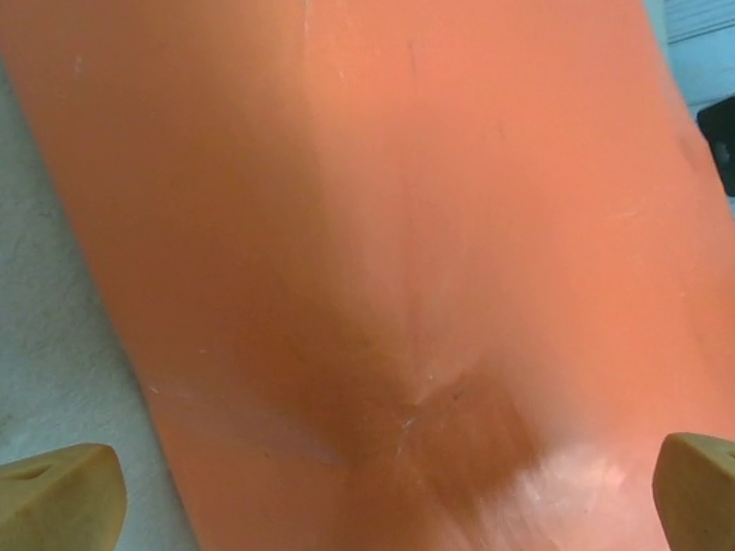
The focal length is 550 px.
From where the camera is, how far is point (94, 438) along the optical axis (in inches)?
4.70

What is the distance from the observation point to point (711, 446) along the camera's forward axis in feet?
0.270

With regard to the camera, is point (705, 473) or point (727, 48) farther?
point (727, 48)

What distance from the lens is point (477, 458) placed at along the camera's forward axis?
0.103 metres

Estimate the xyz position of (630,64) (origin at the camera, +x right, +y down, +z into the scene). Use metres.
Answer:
(0.073, -0.058, 0.149)

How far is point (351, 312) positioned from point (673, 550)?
65 millimetres

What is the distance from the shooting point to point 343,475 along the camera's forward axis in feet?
0.330

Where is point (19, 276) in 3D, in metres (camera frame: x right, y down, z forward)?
(-0.069, 0.000, 0.110)

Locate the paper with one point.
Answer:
[384,207]

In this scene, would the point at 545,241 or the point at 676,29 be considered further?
the point at 676,29

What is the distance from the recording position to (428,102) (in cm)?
10.0

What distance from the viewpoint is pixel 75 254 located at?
11.8cm

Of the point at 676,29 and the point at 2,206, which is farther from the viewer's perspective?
the point at 676,29

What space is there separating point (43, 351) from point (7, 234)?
0.96 inches

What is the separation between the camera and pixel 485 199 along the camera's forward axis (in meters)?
0.108

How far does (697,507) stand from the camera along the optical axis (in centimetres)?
8.2

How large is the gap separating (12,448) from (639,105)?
0.171m

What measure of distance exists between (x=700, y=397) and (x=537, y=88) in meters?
0.095
